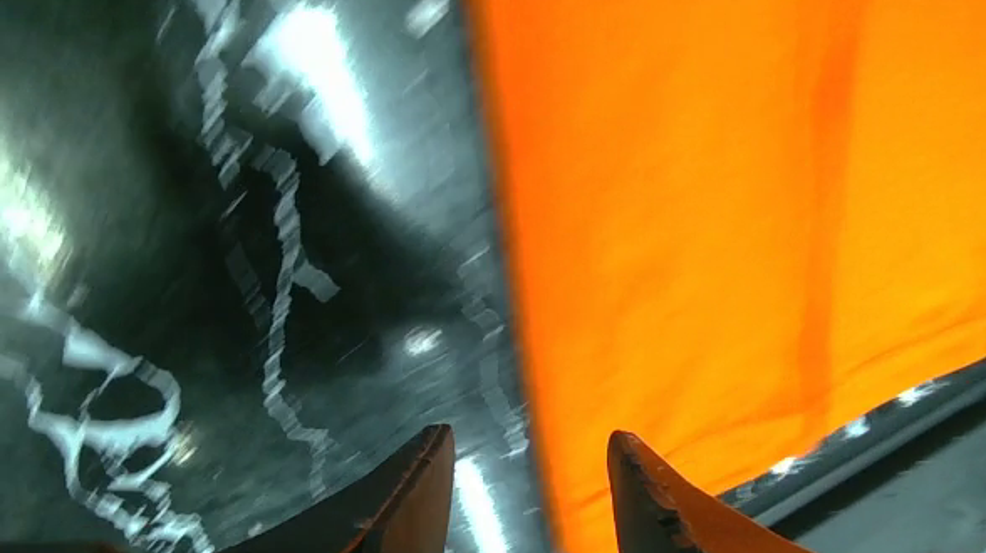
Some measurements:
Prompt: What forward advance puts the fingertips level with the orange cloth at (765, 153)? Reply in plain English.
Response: Depth-wise, along the approach, the orange cloth at (765, 153) lies in front of the fingers by 0.083 metres.

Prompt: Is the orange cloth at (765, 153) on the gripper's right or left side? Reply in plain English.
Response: Relative to the end effector, the orange cloth at (765, 153) falls on the right.

